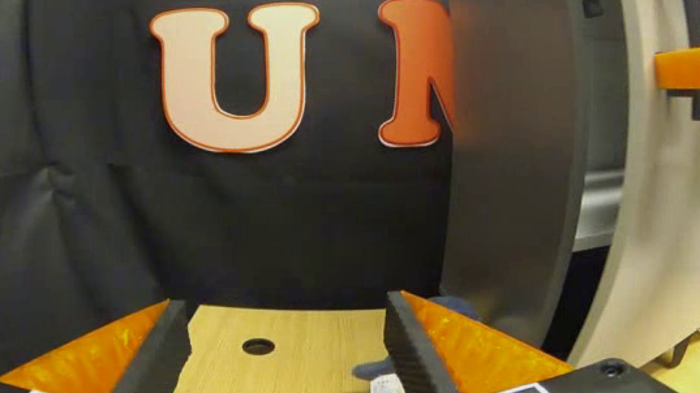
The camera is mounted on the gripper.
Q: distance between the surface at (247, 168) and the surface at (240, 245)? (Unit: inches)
7.2 inches

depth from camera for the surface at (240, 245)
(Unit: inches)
32.0 inches

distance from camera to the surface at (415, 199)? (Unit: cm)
79.7 centimetres

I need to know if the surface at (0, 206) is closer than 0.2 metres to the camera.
no

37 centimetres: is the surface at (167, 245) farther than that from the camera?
yes

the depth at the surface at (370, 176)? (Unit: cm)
77.9 centimetres

